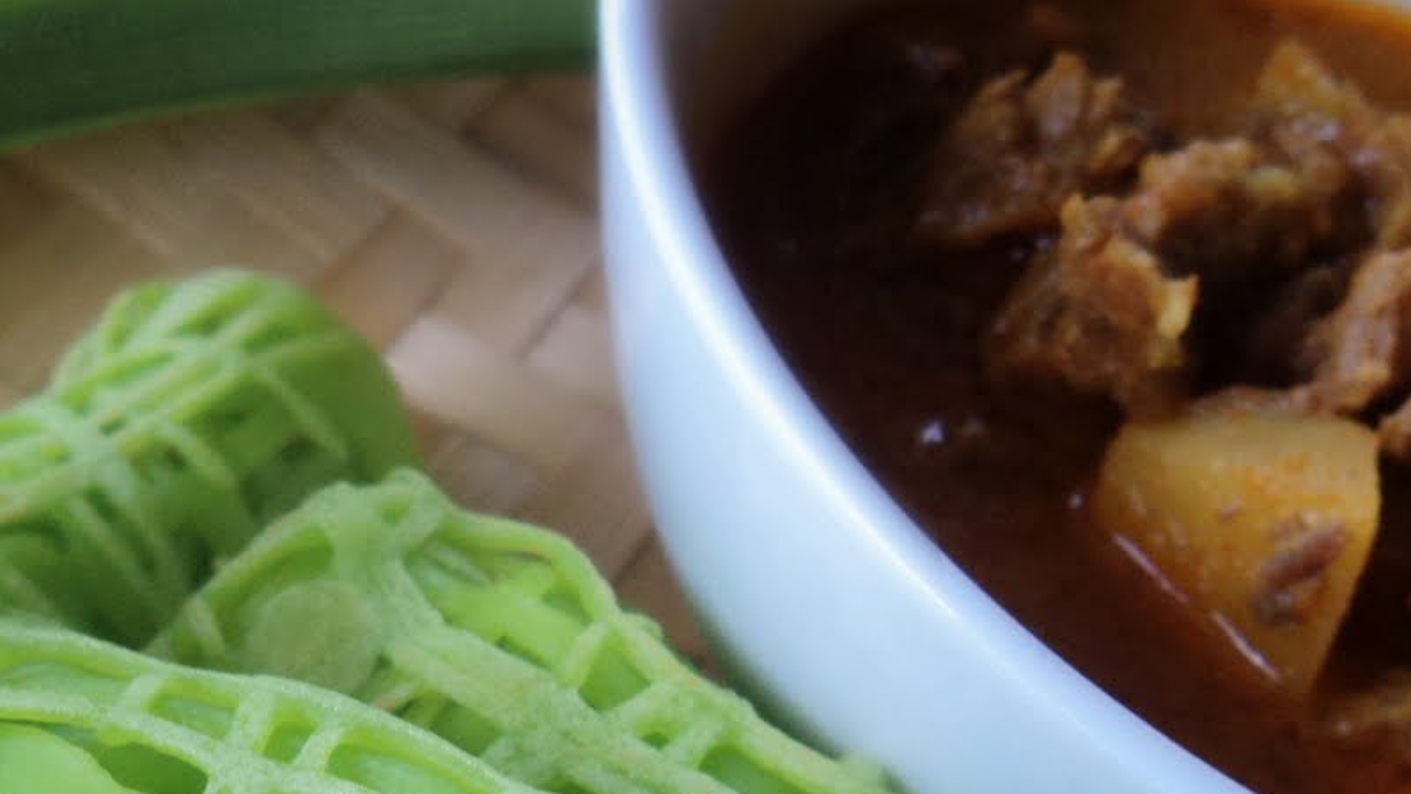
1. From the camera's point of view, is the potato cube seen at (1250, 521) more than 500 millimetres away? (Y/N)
N
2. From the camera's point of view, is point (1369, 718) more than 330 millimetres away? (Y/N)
N
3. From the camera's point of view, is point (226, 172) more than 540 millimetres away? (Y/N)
N
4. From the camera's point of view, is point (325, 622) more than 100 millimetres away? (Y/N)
Y
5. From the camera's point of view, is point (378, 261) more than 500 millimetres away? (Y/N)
N
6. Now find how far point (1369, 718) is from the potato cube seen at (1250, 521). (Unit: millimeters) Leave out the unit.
16
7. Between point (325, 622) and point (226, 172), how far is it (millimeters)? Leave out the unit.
85
